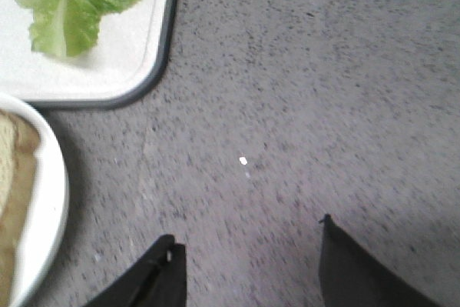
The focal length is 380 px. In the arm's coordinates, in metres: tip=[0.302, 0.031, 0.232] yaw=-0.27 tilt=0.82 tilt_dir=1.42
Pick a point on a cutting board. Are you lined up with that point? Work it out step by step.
Cutting board: at (124, 66)
Going straight down, the gripper lands at: (280, 299)
Error right in the image ≈ -0.111 m
Error up in the image ≈ 0.173 m
Image right, in the arm's axes = (cos(yaw), sin(yaw)) = (cos(-0.27), sin(-0.27)) = (0.964, -0.267)
Image up, in the arm's axes = (-sin(yaw), cos(yaw)) = (0.267, 0.964)
Move = error right · image right + error up · image up = -0.111 · (0.964, -0.267) + 0.173 · (0.267, 0.964) = (-0.061, 0.196) m
Goal = tip + move = (0.302, 0.031) + (-0.061, 0.196) = (0.241, 0.227) m
Length of the move = √((-0.061)² + 0.196²) = 0.205 m
Lined up (within 0.02 m)? 0.205 ≥ 0.02, so no
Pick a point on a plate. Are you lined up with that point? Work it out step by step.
Plate: at (40, 241)
Going straight down, the gripper lands at: (280, 299)
Error right in the image ≈ -0.153 m
Error up in the image ≈ 0.040 m
Image right, in the arm's axes = (cos(yaw), sin(yaw)) = (cos(-0.27), sin(-0.27)) = (0.964, -0.267)
Image up, in the arm's axes = (-sin(yaw), cos(yaw)) = (0.267, 0.964)
Move = error right · image right + error up · image up = -0.153 · (0.964, -0.267) + 0.040 · (0.267, 0.964) = (-0.137, 0.079) m
Goal = tip + move = (0.302, 0.031) + (-0.137, 0.079) = (0.165, 0.110) m
Length of the move = √((-0.137)² + 0.079²) = 0.158 m
Lined up (within 0.02 m)? 0.158 ≥ 0.02, so no
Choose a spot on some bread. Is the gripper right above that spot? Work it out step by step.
Bread: at (19, 138)
Going straight down, the gripper lands at: (280, 299)
Error right in the image ≈ -0.172 m
Error up in the image ≈ 0.107 m
Image right, in the arm's axes = (cos(yaw), sin(yaw)) = (cos(-0.27), sin(-0.27)) = (0.964, -0.267)
Image up, in the arm's axes = (-sin(yaw), cos(yaw)) = (0.267, 0.964)
Move = error right · image right + error up · image up = -0.172 · (0.964, -0.267) + 0.107 · (0.267, 0.964) = (-0.137, 0.149) m
Goal = tip + move = (0.302, 0.031) + (-0.137, 0.149) = (0.165, 0.180) m
Length of the move = √((-0.137)² + 0.149²) = 0.202 m
Lined up (within 0.02 m)? 0.202 ≥ 0.02, so no
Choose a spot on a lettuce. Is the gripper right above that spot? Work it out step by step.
Lettuce: at (69, 8)
Going straight down, the gripper lands at: (280, 299)
Error right in the image ≈ -0.151 m
Error up in the image ≈ 0.217 m
Image right, in the arm's axes = (cos(yaw), sin(yaw)) = (cos(-0.27), sin(-0.27)) = (0.964, -0.267)
Image up, in the arm's axes = (-sin(yaw), cos(yaw)) = (0.267, 0.964)
Move = error right · image right + error up · image up = -0.151 · (0.964, -0.267) + 0.217 · (0.267, 0.964) = (-0.088, 0.250) m
Goal = tip + move = (0.302, 0.031) + (-0.088, 0.250) = (0.214, 0.281) m
Length of the move = √((-0.088)² + 0.250²) = 0.265 m
Lined up (within 0.02 m)? 0.265 ≥ 0.02, so no
